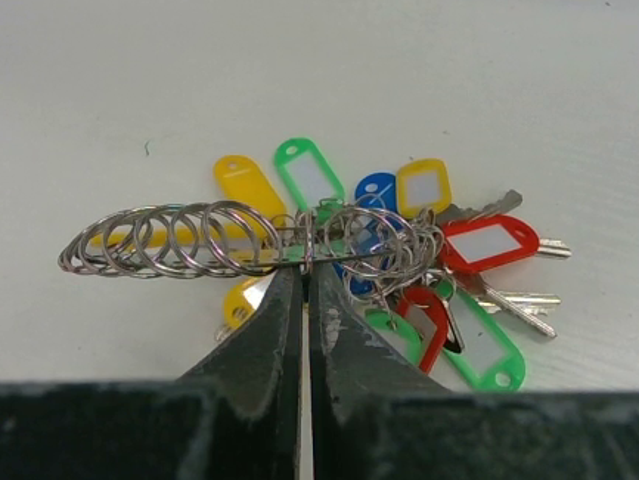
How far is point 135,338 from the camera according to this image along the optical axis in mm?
253

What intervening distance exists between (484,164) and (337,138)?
0.229 ft

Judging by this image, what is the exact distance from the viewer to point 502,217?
23.4cm

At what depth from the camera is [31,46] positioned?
34.8cm

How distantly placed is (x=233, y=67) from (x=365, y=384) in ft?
0.86

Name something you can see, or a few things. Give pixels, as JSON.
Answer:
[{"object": "keyring", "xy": [176, 244]}]

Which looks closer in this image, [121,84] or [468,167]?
[468,167]

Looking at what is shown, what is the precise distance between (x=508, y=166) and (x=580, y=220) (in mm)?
38

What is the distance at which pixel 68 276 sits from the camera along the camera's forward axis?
0.27 meters

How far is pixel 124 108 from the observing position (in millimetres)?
310

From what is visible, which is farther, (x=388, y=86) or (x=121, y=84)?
(x=121, y=84)

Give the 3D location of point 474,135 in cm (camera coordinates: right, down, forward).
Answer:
(7.1, -4.8, 26.0)

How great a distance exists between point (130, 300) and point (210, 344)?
0.04 metres

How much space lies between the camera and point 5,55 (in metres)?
0.35

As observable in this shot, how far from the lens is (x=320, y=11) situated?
31.1cm

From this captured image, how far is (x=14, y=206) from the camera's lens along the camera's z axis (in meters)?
0.30

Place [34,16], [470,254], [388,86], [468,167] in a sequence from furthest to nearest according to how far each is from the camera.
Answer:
[34,16]
[388,86]
[468,167]
[470,254]

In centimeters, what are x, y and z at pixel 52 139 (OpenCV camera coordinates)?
(-14.7, -5.5, 31.2)
